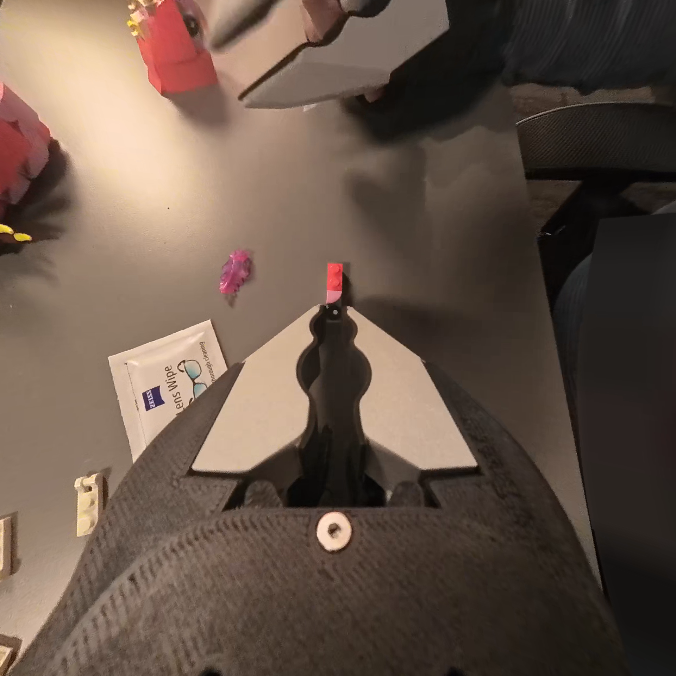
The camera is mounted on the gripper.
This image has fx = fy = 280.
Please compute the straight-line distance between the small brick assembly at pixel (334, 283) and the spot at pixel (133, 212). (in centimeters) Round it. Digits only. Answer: 12
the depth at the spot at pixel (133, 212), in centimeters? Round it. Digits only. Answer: 16
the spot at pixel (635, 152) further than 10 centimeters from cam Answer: yes
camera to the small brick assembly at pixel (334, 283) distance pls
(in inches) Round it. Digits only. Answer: 6
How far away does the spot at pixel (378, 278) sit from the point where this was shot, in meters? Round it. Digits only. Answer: 0.16
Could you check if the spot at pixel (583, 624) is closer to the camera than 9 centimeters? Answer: yes
